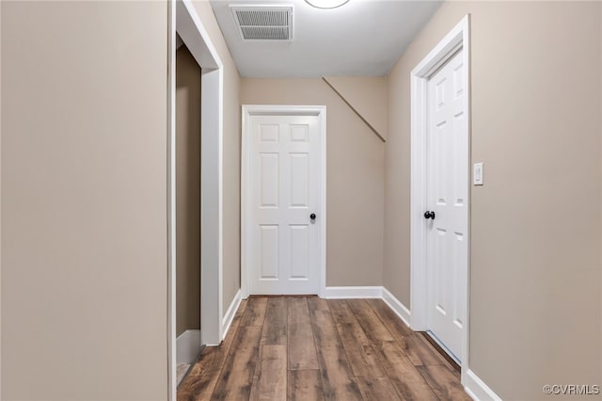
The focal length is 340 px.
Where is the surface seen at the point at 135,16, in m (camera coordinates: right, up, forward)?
(-0.55, 0.62, 1.13)

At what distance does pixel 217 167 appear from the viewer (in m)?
2.36

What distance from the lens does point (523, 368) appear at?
1.41m

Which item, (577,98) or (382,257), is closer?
(577,98)

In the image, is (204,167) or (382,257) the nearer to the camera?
(204,167)

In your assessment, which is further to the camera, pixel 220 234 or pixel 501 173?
pixel 220 234

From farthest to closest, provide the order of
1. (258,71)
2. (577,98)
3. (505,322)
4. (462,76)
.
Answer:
(258,71) → (462,76) → (505,322) → (577,98)

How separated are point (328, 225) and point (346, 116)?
1159mm

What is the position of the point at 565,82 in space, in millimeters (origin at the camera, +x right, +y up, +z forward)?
(941, 420, 1191)

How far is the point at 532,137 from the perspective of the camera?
1356 millimetres

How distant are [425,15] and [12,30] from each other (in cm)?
237

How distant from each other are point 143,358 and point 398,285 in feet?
7.72

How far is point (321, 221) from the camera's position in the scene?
3.51 meters

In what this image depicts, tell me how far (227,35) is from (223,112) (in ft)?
1.96

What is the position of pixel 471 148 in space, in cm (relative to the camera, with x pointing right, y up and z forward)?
(91, 28, 179)

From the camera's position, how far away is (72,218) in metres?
0.82

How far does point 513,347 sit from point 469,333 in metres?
0.33

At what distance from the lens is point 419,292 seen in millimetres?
2652

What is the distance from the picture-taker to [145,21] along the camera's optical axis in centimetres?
120

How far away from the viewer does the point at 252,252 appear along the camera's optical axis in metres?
3.59

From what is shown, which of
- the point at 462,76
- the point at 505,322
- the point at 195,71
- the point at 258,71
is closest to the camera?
the point at 505,322

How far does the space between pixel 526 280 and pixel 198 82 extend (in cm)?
233

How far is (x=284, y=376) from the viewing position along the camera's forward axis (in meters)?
1.95
